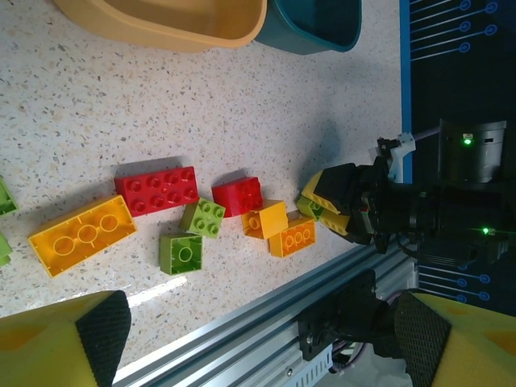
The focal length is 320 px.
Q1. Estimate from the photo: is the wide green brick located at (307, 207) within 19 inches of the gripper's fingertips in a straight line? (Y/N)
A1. Y

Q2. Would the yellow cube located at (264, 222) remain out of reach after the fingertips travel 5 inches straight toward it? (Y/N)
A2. Y

